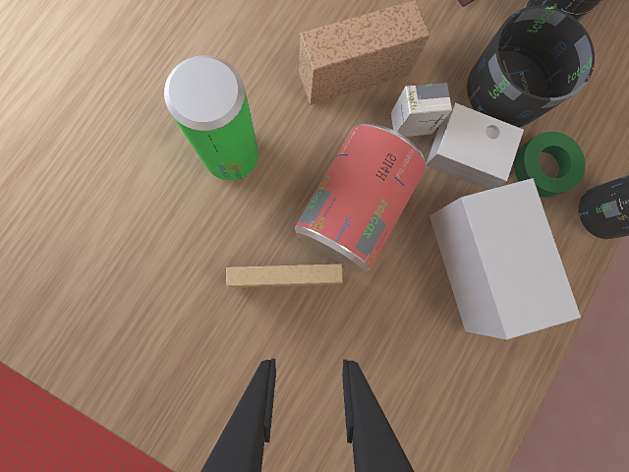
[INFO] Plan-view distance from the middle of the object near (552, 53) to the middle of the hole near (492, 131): 6.9 centimetres
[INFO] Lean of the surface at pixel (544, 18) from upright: 1°
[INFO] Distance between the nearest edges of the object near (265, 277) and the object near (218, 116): 8.5 centimetres
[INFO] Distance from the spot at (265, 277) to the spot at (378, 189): 11.5 centimetres
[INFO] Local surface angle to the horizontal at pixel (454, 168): 90°
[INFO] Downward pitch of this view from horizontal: 82°
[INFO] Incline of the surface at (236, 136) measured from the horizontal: 90°
